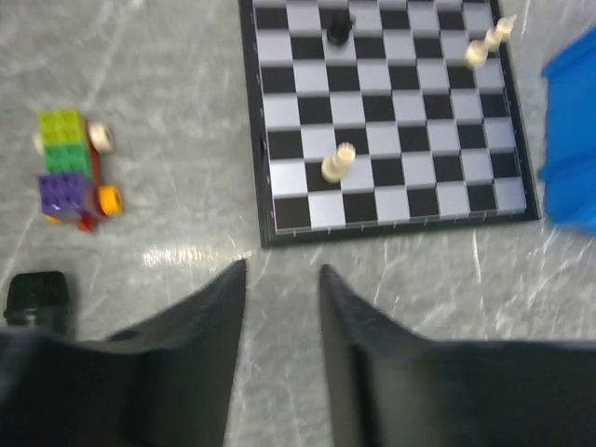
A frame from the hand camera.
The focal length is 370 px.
How far must the end effector move forward until its tips are level with the small colourful toy located at (71, 143)?
A. 17 centimetres
B. 25 centimetres
C. 12 centimetres
Answer:
A. 17 centimetres
Give the lateral move that would center the gripper on the small colourful toy located at (71, 143).
A. 19 centimetres to the left
B. 19 centimetres to the right
Answer:
A. 19 centimetres to the left
